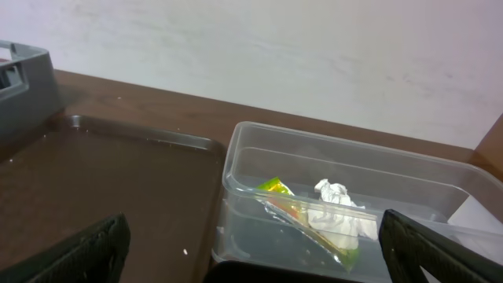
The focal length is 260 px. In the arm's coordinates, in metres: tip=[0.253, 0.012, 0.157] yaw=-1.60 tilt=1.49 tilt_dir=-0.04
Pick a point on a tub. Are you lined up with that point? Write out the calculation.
Tub: at (251, 170)
Spot straight below the gripper: below the picture
Gap right in the picture ≈ 0.021 m
Gap up in the picture ≈ 0.221 m
Picture right, in the arm's axes = (cos(yaw), sin(yaw)) = (cos(-1.60), sin(-1.60)) = (-0.029, -1.000)
Picture up, in the arm's axes = (-sin(yaw), cos(yaw)) = (1.000, -0.029)
Move = gap right × picture right + gap up × picture up = 0.021 × (-0.029, -1.000) + 0.221 × (1.000, -0.029) = (0.220, -0.027) m
Goal = tip + move = (0.253, 0.012) + (0.220, -0.027) = (0.473, -0.015) m
Distance to move = √(0.220² + (-0.027)²) = 0.222 m
Lined up (within 0.02 m)? 0.222 ≥ 0.02, so no
